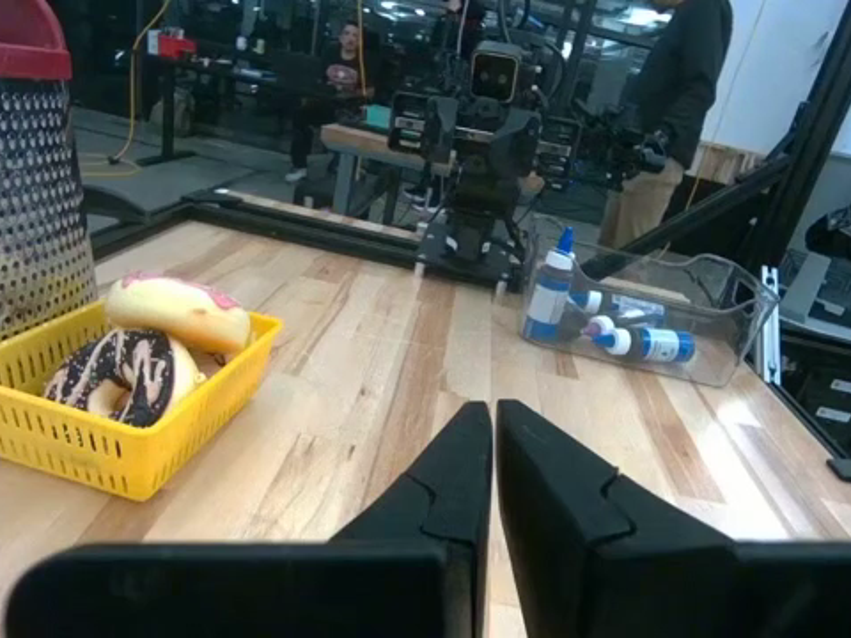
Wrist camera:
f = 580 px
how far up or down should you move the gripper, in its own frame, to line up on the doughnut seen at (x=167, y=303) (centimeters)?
4.4 down
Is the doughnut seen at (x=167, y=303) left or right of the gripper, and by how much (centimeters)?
16.8 to the left
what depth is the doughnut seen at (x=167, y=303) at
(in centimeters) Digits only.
32.2
